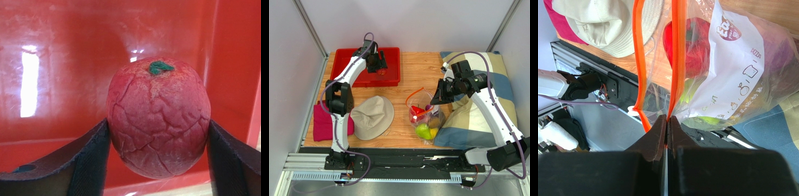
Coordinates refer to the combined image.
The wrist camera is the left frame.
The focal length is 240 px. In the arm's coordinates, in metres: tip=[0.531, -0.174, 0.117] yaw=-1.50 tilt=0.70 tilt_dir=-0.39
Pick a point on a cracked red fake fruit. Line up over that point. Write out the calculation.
Cracked red fake fruit: at (158, 119)
Spot straight below the gripper: (159, 123)
Error right in the picture ≈ -0.010 m
Error up in the picture ≈ 0.014 m
Picture right, in the arm's axes = (cos(yaw), sin(yaw)) = (cos(-1.50), sin(-1.50)) = (0.071, -0.997)
Picture up, in the arm's axes = (-sin(yaw), cos(yaw)) = (0.997, 0.071)
Move = error right × picture right + error up × picture up = -0.010 × (0.071, -0.997) + 0.014 × (0.997, 0.071) = (0.013, 0.011) m
Target = tip + move = (0.531, -0.174) + (0.013, 0.011) = (0.544, -0.163) m
Length of the move = √(0.013² + 0.011²) = 0.017 m
Lined up already (within 0.02 m)? 0.017 < 0.02, so yes
